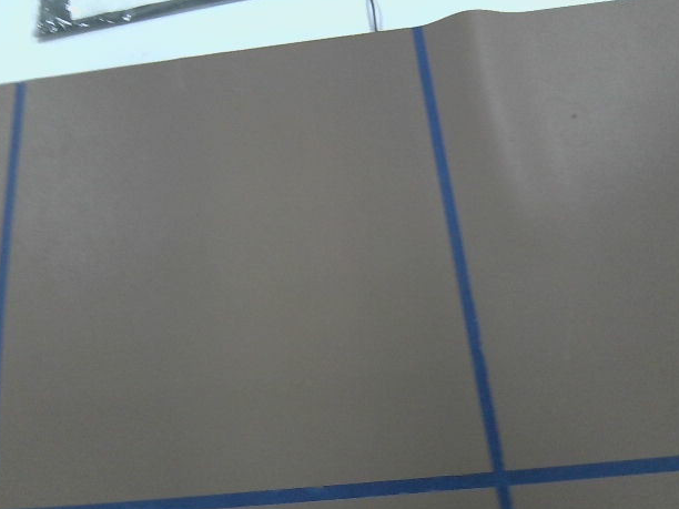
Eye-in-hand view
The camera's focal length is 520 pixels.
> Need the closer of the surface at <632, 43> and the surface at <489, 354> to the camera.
The surface at <489, 354>
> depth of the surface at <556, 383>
Approximately 0.383 meters
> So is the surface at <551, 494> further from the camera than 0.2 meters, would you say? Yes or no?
Yes
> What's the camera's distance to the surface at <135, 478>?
Approximately 0.395 meters
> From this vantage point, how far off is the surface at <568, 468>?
Approximately 0.366 meters
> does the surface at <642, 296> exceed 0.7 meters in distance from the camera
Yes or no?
No
